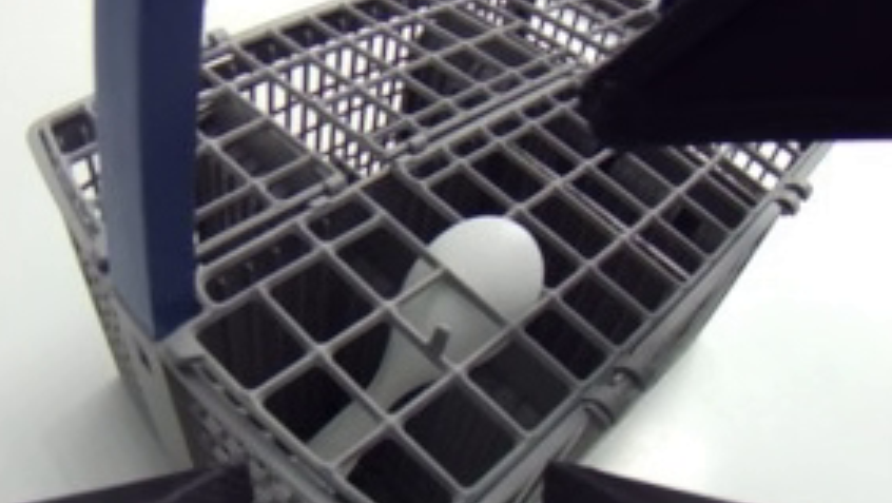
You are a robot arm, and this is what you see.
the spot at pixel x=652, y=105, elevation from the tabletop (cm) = 18
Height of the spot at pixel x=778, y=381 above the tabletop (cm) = 0
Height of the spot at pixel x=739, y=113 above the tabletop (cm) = 18
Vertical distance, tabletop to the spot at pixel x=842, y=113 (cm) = 19
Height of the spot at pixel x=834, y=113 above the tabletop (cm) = 19
